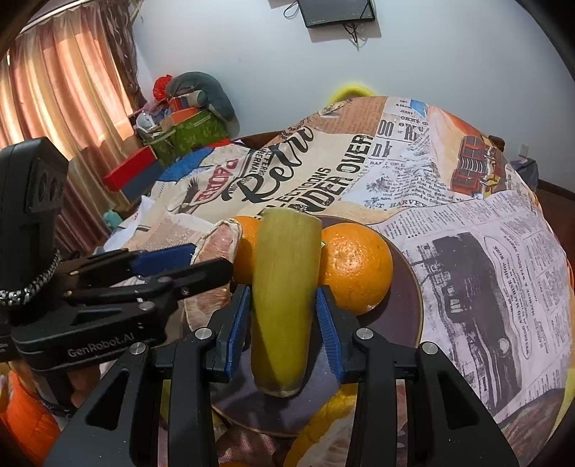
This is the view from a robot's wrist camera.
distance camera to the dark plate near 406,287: 14 centimeters.
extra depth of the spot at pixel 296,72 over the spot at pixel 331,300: 100 centimeters.
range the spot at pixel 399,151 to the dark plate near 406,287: 30 centimeters.
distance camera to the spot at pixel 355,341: 7 centimeters.
